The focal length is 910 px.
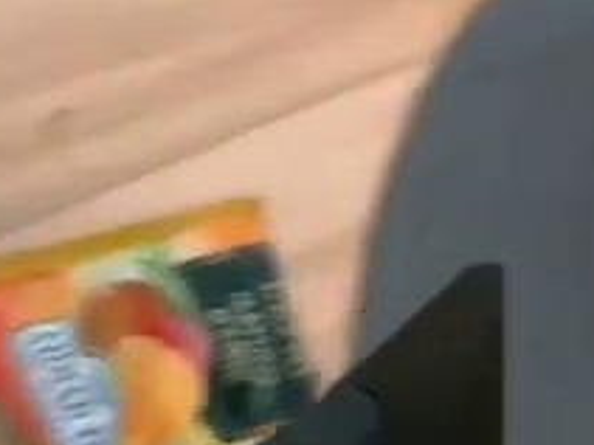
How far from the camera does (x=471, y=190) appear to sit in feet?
0.838

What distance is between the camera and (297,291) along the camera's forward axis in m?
0.232

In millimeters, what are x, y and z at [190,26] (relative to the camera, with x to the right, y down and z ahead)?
(-25, -48, 230)

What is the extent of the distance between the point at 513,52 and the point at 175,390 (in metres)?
0.140

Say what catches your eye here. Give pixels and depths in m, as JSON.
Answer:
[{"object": "lone sachet", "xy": [122, 375], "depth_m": 0.201}]

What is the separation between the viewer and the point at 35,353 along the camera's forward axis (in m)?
0.195

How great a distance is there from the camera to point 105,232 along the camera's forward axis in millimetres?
215

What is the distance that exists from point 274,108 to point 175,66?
0.026 metres

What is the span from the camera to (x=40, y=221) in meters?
0.210

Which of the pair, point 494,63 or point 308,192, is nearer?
point 308,192

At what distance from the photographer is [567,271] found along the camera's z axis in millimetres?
266

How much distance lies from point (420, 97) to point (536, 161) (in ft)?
0.140

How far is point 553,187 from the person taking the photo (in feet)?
0.881

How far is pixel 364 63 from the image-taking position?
250 mm

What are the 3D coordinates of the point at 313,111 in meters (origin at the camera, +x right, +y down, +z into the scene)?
(0.005, -0.029, 0.241)

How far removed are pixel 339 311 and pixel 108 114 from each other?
72 millimetres
